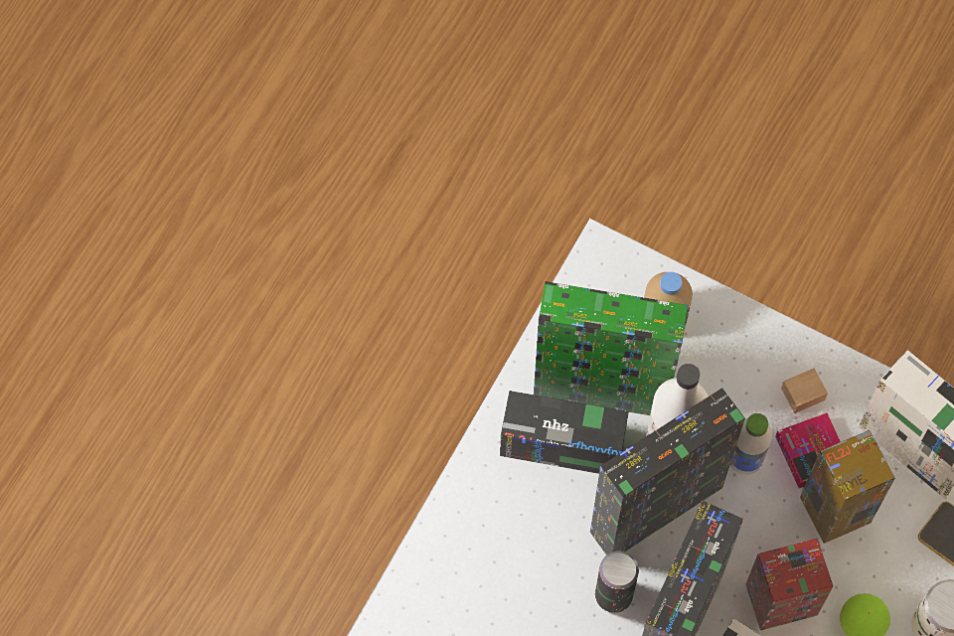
depth to the spot at (339, 510) = 13.8 ft
the block seen at (804, 391) observed depth = 10.9 ft
distance between the box seen at (560, 432) and the block seen at (804, 391) = 1.2 ft
the box seen at (560, 432) distance from viewpoint = 10.6 ft
dist the spot at (339, 510) to the spot at (943, 617) = 4.5 ft
